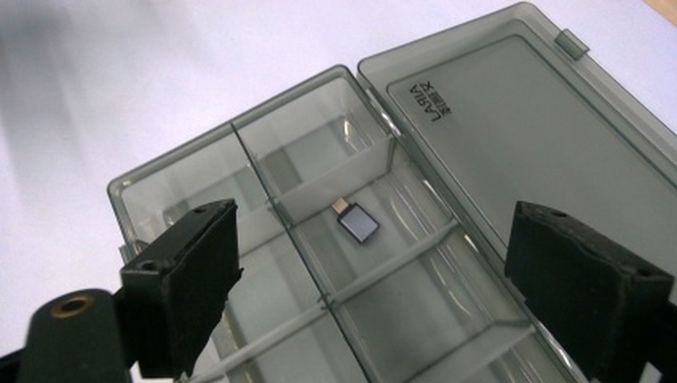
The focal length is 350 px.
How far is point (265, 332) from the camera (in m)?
0.17
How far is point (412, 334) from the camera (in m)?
0.17
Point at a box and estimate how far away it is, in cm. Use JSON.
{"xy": [481, 120], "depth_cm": 20.2}
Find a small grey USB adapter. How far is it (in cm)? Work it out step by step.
Position in the image: (356, 219)
Opposite edges: (336, 201), (371, 236)
Size in the image = √((371 − 336)² + (236 − 201)²) = 49 px
True size ≈ 2.7 cm
Distance from the camera = focal length × true size ÷ size in the image = 350 × 2.7 ÷ 49 = 19.3 cm
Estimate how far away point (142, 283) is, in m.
0.06
